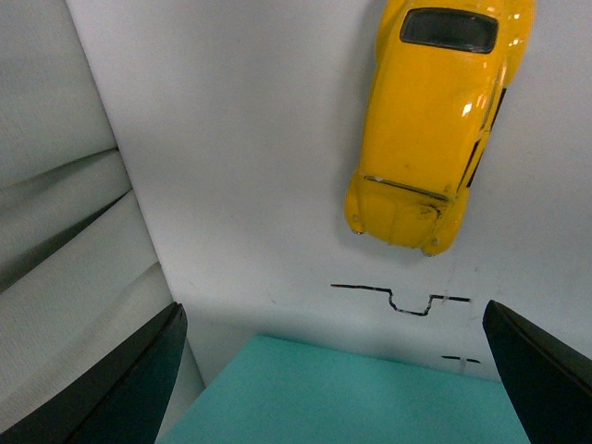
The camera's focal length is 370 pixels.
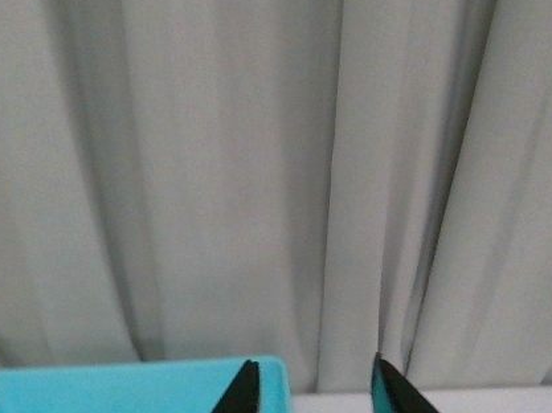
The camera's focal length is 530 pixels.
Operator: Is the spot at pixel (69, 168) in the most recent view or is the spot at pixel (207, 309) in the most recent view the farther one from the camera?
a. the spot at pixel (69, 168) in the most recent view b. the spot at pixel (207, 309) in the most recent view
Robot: b
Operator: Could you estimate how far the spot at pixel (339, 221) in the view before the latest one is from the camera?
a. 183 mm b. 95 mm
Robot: a
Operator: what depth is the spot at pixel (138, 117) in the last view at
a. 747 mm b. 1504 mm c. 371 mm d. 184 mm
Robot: c
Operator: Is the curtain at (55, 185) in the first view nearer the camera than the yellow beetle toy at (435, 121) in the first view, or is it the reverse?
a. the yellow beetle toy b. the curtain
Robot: a
